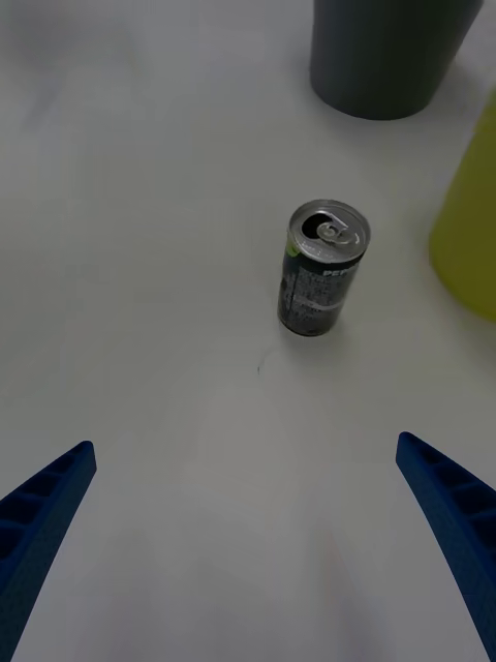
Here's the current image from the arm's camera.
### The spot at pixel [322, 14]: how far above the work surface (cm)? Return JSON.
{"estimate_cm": 8.2}

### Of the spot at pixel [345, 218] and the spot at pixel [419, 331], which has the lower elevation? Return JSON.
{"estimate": "spot at pixel [419, 331]"}

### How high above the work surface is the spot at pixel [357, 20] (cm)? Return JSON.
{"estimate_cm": 9.5}

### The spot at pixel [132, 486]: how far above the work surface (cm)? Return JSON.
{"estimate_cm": 0.0}

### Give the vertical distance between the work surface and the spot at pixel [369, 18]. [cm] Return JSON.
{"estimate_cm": 10.0}

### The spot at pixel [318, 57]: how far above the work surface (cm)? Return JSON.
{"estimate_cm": 3.9}

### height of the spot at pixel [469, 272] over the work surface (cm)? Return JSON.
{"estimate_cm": 3.5}

